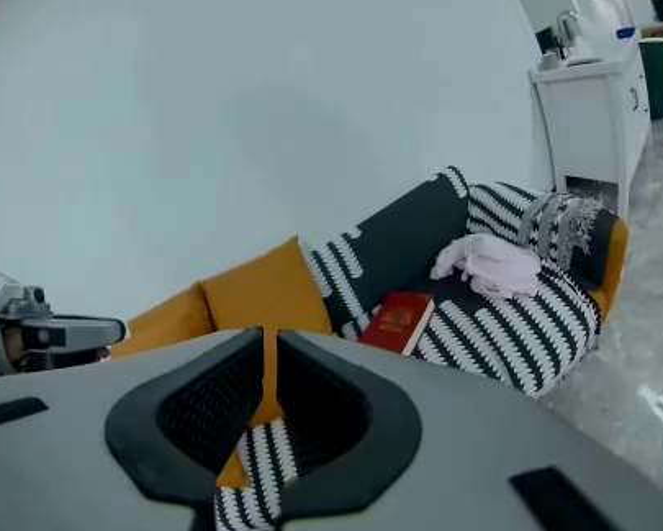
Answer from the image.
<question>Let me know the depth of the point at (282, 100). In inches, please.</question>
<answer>approx. 27.0 in</answer>
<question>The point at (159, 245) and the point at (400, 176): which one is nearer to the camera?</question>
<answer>the point at (159, 245)</answer>
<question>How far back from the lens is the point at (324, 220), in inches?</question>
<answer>approx. 35.2 in</answer>
